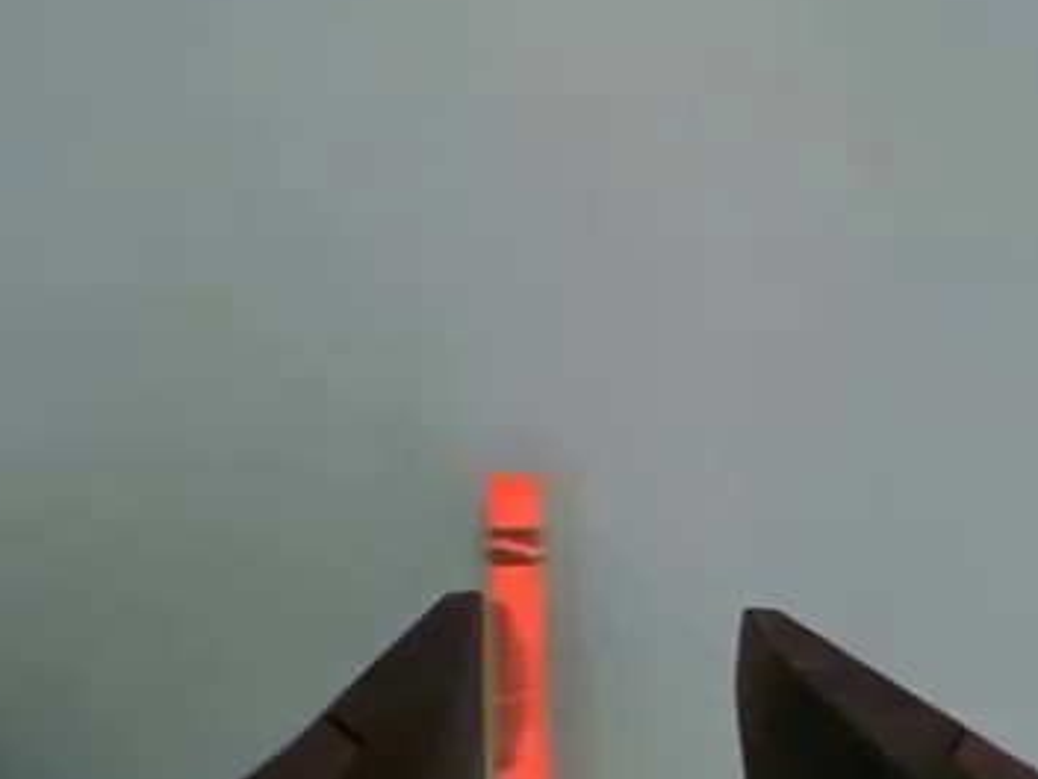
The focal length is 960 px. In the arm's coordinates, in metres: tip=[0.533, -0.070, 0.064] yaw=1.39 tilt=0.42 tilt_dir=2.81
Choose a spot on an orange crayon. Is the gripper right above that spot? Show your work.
Orange crayon: pixel (514, 727)
Going straight down, the gripper lands at: (579, 612)
Error right in the picture ~ -0.011 m
Error up in the picture ~ -0.018 m
Picture right, in the arm's axes = (cos(yaw), sin(yaw)) = (cos(1.39), sin(1.39)) = (0.180, 0.984)
Picture up, in the arm's axes = (-sin(yaw), cos(yaw)) = (-0.984, 0.180)
Move = error right * picture right + error up * picture up = -0.011 * (0.180, 0.984) + (-0.018) * (-0.984, 0.180) = (0.016, -0.014) m
Goal = tip + move = (0.533, -0.070) + (0.016, -0.014) = (0.549, -0.084) m
Distance to move = sqrt(0.016**2 + (-0.014)**2) = 0.021 m
Lined up (within 0.02 m)? 0.021 >= 0.02, so no
